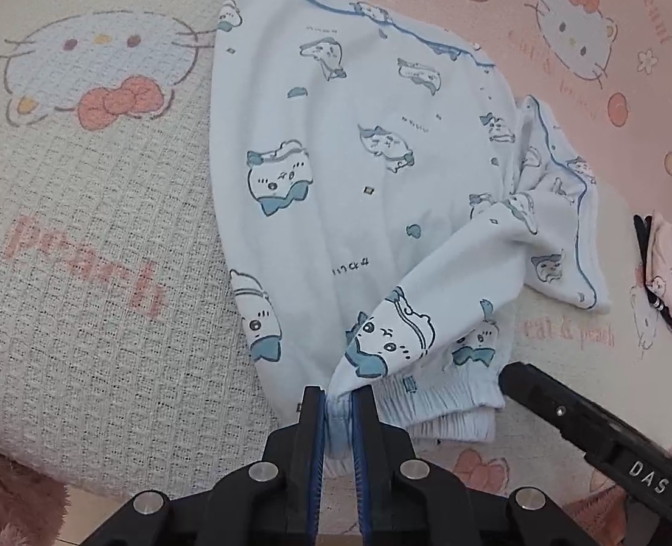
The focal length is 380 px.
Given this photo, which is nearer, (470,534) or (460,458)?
(470,534)

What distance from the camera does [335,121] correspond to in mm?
195

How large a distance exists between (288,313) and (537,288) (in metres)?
0.189

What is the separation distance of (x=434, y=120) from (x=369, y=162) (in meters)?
0.078

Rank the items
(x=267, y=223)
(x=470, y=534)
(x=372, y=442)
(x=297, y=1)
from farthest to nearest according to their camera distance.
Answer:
(x=297, y=1), (x=267, y=223), (x=372, y=442), (x=470, y=534)

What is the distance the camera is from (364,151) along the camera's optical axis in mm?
197

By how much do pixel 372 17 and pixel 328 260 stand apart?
0.703 feet

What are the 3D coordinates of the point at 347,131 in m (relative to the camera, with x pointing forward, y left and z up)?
(0.197, -0.006, 0.078)

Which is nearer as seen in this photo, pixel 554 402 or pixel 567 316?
pixel 554 402

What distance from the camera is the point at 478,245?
15.6 cm

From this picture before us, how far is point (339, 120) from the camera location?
0.645ft

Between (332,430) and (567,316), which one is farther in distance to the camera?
(567,316)

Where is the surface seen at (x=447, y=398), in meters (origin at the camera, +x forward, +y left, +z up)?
(0.159, -0.051, -0.056)

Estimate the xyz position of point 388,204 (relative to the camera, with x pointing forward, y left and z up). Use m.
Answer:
(0.191, -0.027, 0.036)

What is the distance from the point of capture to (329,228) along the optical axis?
170mm

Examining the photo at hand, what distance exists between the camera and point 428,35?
0.272 m

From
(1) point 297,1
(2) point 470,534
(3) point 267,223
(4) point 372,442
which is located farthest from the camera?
(1) point 297,1

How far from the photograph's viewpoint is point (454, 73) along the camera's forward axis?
10.54 inches

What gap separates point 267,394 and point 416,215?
12.1 centimetres

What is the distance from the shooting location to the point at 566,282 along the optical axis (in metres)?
0.248

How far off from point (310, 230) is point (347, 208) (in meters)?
0.027

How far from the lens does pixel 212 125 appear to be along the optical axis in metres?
0.158

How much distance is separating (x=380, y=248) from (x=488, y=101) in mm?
197
